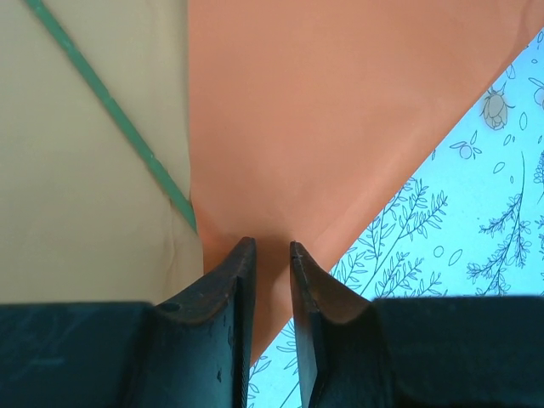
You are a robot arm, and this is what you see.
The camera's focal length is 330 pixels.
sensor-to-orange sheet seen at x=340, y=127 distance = 15.6 cm.
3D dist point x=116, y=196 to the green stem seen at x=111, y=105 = 3.8 cm.
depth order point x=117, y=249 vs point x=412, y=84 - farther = Point x=412, y=84.
